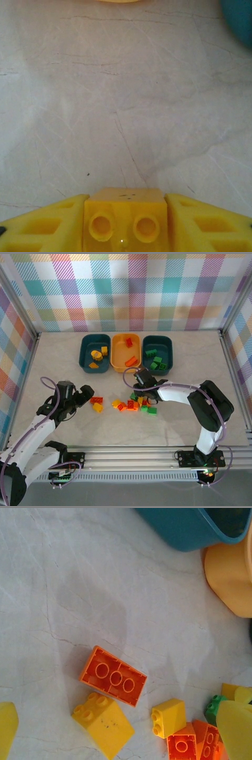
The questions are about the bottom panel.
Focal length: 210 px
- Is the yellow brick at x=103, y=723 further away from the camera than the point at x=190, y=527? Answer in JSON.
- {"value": false}
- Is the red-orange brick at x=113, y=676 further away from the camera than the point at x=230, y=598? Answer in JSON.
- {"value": false}
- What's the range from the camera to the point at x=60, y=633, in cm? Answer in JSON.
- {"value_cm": 17.2}
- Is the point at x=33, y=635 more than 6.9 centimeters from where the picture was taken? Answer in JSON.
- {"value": true}
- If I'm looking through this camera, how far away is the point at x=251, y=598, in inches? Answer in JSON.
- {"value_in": 10.7}
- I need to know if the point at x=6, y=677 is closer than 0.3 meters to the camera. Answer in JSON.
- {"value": true}
